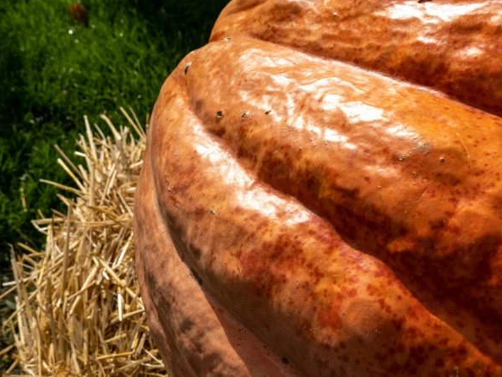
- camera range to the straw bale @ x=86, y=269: 135 centimetres
